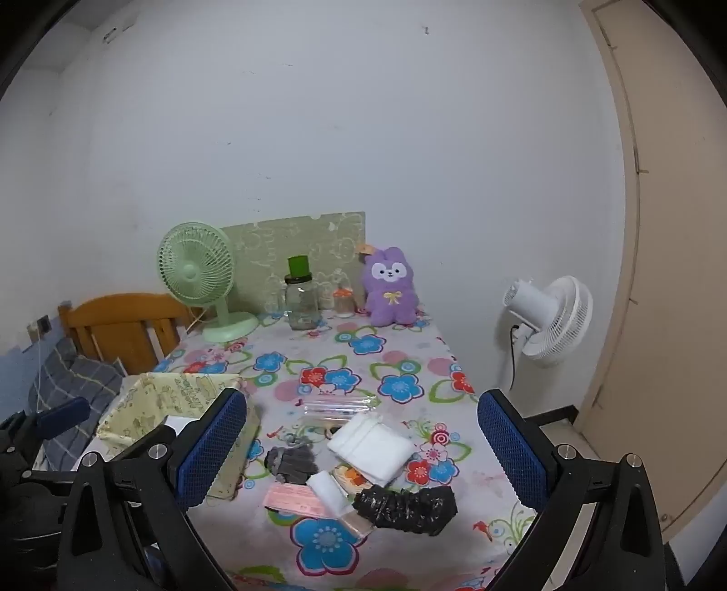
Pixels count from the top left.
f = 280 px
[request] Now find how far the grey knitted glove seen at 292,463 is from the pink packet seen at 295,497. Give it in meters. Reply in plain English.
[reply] I get 0.044 m.
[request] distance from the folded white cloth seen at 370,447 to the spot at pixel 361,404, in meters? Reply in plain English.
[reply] Best guess: 0.080 m.
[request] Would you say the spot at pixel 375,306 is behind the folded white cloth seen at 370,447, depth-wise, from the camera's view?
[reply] yep
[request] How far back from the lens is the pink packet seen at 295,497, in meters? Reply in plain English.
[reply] Somewhere near 0.270 m.
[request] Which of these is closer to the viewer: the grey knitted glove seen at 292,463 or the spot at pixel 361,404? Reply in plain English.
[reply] Looks like the grey knitted glove seen at 292,463.
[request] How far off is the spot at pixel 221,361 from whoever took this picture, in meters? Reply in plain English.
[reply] About 0.592 m from the camera.
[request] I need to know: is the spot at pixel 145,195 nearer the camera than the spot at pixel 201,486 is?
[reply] nope
